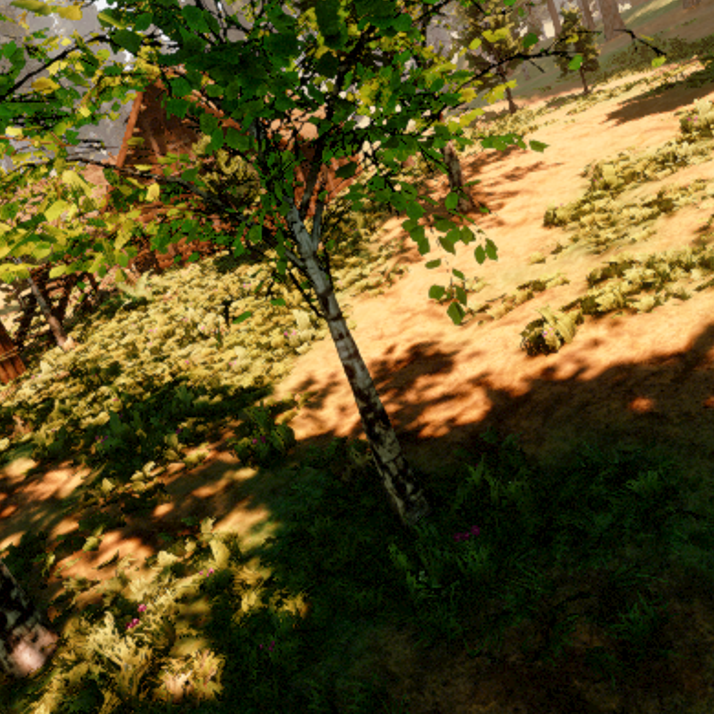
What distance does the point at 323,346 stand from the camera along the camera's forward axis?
950 centimetres

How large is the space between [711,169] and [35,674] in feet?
32.7

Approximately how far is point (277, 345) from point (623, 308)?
5640 millimetres

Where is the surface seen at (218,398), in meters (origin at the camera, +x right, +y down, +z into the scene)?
(-2.08, 0.56, 8.81)

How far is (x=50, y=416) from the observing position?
10269 mm

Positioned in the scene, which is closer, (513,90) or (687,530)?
(687,530)

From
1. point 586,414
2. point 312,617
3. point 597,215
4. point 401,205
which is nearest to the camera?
point 401,205

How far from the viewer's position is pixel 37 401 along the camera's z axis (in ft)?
37.4

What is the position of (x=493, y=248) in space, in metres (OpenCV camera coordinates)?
(0.44, -0.37, 1.90)

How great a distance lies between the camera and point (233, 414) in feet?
26.8

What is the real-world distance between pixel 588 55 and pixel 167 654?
25516mm

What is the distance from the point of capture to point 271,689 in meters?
3.90

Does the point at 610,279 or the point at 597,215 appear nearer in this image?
the point at 610,279

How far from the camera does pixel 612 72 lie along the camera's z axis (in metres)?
28.0

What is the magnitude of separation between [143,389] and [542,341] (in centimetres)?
688

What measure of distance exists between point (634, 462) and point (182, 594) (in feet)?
11.9

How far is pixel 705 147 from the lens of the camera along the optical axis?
9.61 m

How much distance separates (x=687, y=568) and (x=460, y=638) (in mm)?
1362

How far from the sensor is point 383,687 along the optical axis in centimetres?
362

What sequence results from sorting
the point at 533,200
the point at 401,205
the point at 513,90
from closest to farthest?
the point at 401,205 → the point at 533,200 → the point at 513,90

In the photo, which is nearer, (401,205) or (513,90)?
(401,205)

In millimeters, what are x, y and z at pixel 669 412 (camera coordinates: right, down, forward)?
(2402, 387, 4783)

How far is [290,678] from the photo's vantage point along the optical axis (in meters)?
3.85
